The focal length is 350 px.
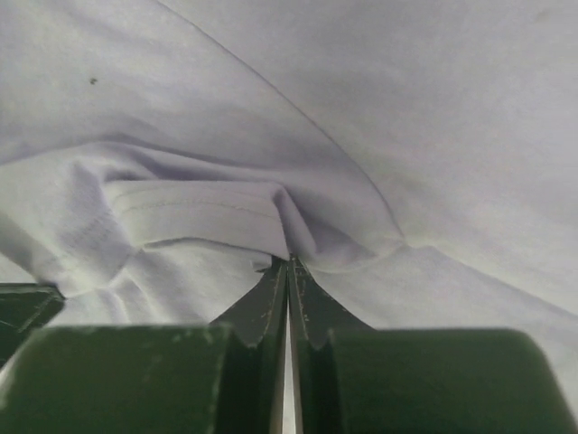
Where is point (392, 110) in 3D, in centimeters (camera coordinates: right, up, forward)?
(4.4, 4.3, 14.6)

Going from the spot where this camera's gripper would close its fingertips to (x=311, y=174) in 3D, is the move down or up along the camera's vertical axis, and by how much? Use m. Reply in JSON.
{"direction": "up", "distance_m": 0.036}

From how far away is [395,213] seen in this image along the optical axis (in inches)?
6.05

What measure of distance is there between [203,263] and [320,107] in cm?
9.1

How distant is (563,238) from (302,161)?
0.11 m

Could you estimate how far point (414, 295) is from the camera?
164mm

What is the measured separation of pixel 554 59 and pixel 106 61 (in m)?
0.18

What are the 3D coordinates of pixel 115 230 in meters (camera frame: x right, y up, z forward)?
(-0.080, -0.006, 0.169)

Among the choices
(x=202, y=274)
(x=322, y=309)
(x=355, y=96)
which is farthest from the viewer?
(x=202, y=274)

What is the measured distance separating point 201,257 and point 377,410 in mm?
149

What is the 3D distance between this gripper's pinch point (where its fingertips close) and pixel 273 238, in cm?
1.1

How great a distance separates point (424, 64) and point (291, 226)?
0.09 metres

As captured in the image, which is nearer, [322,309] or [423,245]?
[322,309]

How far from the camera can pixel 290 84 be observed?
0.15 metres

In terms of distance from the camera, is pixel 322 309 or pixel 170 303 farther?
pixel 170 303

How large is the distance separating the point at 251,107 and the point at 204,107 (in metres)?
0.02

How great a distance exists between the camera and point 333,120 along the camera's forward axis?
151mm

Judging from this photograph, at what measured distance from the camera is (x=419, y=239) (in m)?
0.15

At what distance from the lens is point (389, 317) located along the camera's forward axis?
0.17m

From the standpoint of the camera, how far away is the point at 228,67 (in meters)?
0.15

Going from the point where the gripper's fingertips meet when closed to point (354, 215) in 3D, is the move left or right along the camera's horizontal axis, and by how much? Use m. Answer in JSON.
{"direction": "right", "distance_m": 0.031}

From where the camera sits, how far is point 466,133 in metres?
0.14

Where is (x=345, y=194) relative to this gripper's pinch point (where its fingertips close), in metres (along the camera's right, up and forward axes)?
(0.027, 0.027, 0.004)

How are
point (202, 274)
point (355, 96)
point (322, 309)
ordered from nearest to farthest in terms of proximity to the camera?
point (322, 309) < point (355, 96) < point (202, 274)

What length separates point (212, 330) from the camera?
0.119 feet

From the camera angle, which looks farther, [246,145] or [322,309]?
[246,145]

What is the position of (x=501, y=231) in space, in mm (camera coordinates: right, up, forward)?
(92, -6, 150)
